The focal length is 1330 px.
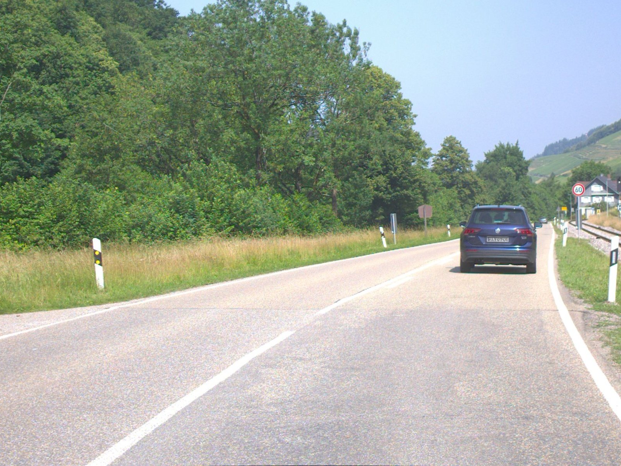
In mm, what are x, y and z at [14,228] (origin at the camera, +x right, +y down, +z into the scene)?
(-13033, -184, 58435)

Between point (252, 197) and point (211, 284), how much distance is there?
152 feet

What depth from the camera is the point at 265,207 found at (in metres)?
74.6

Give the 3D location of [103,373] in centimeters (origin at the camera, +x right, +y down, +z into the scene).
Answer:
(-204, 138, 1312)

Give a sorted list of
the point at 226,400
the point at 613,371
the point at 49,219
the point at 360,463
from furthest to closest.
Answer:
the point at 49,219 > the point at 613,371 > the point at 226,400 > the point at 360,463

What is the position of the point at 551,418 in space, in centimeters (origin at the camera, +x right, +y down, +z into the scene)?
(186, 142, 1026)

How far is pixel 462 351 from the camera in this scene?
14.9 meters

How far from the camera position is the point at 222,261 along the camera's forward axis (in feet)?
105

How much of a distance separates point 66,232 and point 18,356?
45.3 m

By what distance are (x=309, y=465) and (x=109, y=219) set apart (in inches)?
2099

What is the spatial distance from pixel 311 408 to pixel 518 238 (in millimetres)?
20334

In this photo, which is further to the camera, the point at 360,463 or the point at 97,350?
the point at 97,350

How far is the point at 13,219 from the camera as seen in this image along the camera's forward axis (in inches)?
2316

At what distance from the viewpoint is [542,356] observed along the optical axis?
14418 millimetres

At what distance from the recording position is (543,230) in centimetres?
3135

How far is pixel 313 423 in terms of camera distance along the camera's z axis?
33.1 feet

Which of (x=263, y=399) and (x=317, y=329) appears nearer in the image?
(x=263, y=399)

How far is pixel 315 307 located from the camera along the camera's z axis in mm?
21430

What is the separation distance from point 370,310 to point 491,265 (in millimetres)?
10452

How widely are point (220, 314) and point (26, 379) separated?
25.7ft

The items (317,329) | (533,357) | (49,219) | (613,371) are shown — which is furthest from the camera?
(49,219)

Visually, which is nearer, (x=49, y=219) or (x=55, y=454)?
(x=55, y=454)

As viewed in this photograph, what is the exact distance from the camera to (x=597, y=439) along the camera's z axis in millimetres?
9277
